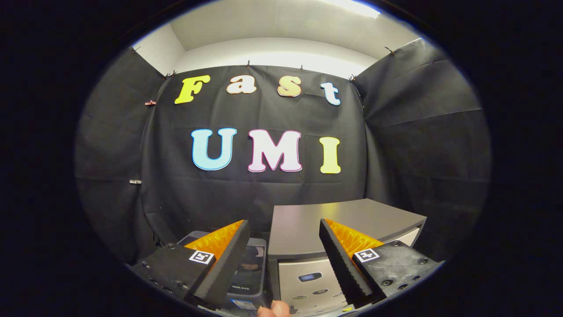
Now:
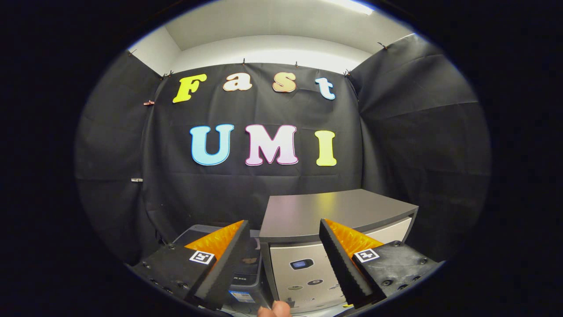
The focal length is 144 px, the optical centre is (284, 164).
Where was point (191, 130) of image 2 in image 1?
[193, 133]
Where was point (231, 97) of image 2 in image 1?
[234, 100]
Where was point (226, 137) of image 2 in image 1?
[228, 141]
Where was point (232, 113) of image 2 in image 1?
[236, 117]
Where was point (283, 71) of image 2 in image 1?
[289, 75]
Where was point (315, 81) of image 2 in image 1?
[320, 85]
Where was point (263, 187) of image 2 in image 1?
[265, 194]
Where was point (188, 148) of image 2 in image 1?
[189, 151]
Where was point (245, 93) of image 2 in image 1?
[249, 97]
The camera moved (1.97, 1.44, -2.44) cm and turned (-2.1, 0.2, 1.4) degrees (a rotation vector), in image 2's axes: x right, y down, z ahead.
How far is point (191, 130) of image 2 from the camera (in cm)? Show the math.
Match in image 1: (193, 133)
Lens distortion: too large to triangulate
Estimated depth ~ 85.5 cm
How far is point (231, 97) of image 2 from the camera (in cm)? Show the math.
Match in image 1: (234, 100)
Lens distortion: too large to triangulate
Estimated depth ~ 92.5 cm
